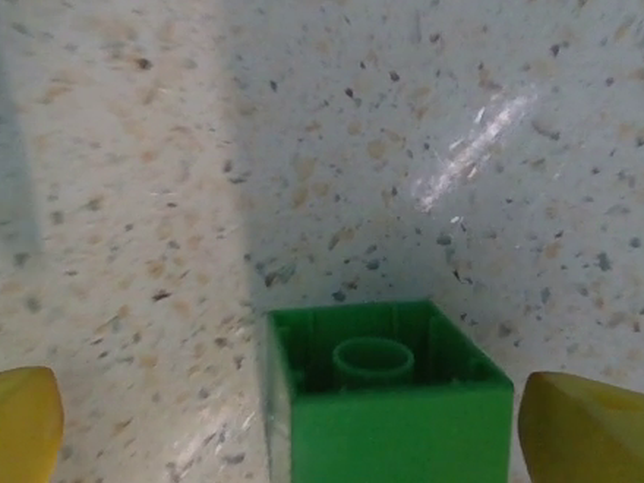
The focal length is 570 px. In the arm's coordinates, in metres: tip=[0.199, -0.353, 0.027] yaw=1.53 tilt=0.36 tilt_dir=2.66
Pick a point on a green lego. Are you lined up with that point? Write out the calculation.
Green lego: at (390, 426)
Where the gripper would land: (287, 401)
Offset right in the picture: about 0.011 m
Offset up in the picture: about 0.005 m, after correcting for the viewing angle (in raw pixels, the point is below the landing spot)
Picture right, in the arm's axes = (cos(yaw), sin(yaw)) = (cos(1.53), sin(1.53)) = (0.041, 0.999)
Picture up, in the arm's axes = (-sin(yaw), cos(yaw)) = (-0.999, 0.041)
Move = offset right * picture right + offset up * picture up = 0.011 * (0.041, 0.999) + 0.005 * (-0.999, 0.041) = (-0.005, 0.011) m
Target = tip + move = (0.199, -0.353) + (-0.005, 0.011) = (0.194, -0.342) m
Distance to move = sqrt((-0.005)^2 + 0.011^2) = 0.012 m
Lined up (within 0.02 m)? 0.012 < 0.02, so yes
